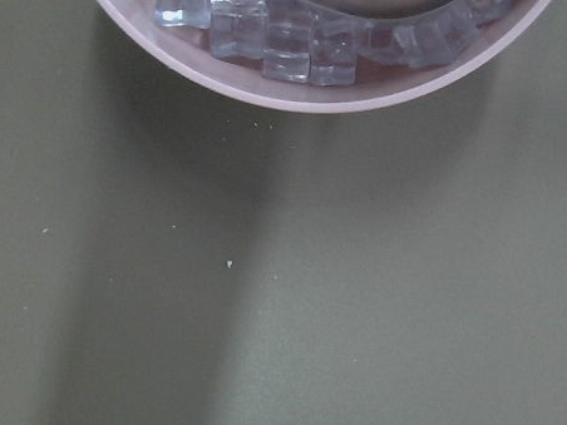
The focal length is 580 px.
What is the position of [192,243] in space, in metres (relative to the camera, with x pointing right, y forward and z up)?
(-0.047, 0.310, -0.016)

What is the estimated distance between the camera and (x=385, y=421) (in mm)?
310

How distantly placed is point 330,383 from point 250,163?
0.124 metres

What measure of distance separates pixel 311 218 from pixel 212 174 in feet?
0.185

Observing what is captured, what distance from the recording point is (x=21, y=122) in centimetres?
31.2

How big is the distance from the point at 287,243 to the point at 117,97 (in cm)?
11.7

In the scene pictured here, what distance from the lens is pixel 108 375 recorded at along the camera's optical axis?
0.322 meters

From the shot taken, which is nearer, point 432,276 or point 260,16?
point 260,16

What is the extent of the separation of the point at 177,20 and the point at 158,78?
0.066m

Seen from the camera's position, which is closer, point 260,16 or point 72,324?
point 260,16

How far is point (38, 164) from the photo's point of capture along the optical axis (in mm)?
313

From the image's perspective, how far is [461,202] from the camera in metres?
0.295

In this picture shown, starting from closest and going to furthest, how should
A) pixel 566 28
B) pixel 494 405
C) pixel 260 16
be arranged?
pixel 260 16
pixel 566 28
pixel 494 405

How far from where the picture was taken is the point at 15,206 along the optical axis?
1.039 ft

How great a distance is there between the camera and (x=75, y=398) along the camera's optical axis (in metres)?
0.325

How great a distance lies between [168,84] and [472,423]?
23.9cm

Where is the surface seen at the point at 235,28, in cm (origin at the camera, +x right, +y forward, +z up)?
(-2.0, 24.5, 7.8)

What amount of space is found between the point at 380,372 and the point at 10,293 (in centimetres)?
20.1

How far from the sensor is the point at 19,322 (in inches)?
12.72

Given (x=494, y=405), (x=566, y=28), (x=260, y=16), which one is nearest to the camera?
(x=260, y=16)

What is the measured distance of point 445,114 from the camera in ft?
0.954

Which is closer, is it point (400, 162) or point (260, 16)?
point (260, 16)

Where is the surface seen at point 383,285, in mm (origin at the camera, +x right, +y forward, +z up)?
(52, 303, -38)
